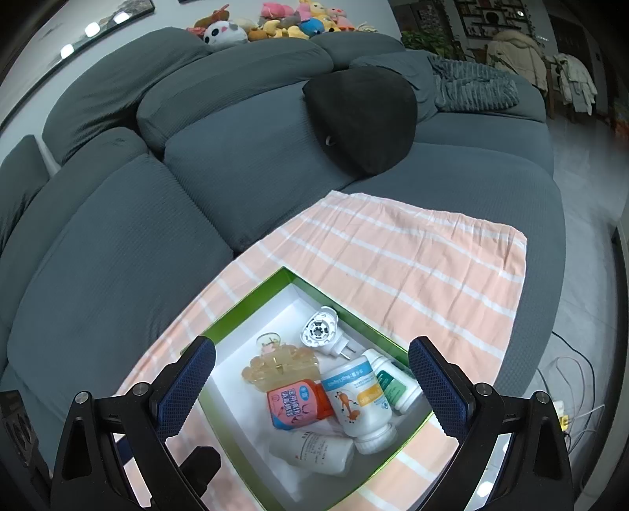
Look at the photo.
is the camera less than 1.4 inches away from the point at (478, 391)
=> No.
is the camera less than 30 inches away from the point at (307, 194)
=> Yes.
is the camera less than 3.1 inches away from the point at (417, 422)
=> No.
